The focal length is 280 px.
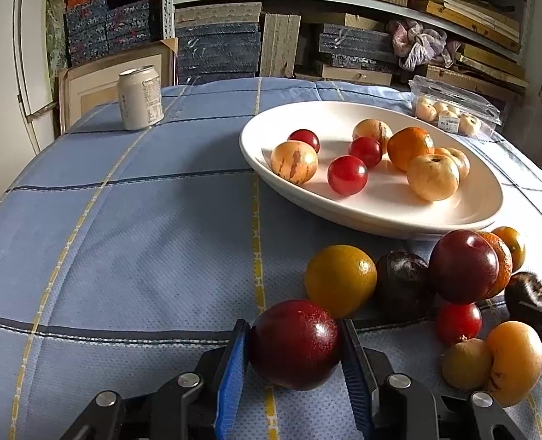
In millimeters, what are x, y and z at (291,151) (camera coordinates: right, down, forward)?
(15, -53, 215)

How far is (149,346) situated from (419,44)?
1.455 metres

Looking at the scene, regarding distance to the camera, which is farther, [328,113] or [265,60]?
[265,60]

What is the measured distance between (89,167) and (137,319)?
9.16 inches

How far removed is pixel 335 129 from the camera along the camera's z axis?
0.327 meters

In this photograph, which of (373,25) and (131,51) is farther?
(373,25)

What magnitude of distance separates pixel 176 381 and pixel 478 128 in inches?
22.67

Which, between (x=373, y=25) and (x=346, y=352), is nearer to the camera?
(x=346, y=352)

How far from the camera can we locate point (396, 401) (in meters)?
0.061

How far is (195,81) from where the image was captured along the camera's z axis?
1232 mm

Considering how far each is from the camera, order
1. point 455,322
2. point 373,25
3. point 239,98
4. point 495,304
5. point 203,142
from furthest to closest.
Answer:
1. point 373,25
2. point 239,98
3. point 203,142
4. point 495,304
5. point 455,322

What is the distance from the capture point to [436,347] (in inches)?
5.00

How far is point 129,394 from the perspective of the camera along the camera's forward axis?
0.109 m

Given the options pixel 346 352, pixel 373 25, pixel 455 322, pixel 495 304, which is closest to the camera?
pixel 346 352

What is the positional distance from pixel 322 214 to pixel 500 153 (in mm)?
435

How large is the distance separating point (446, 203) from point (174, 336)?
24.0 centimetres

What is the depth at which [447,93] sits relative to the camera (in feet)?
1.366

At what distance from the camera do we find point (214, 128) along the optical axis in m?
0.353

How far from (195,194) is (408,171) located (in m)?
0.182

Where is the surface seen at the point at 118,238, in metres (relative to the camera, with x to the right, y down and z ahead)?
(-0.118, 0.011, 0.196)

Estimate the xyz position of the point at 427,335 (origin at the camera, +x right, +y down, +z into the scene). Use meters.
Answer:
(0.089, 0.064, 0.134)

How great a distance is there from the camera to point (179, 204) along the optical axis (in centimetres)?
22.6

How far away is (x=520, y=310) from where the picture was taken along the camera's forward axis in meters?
0.121
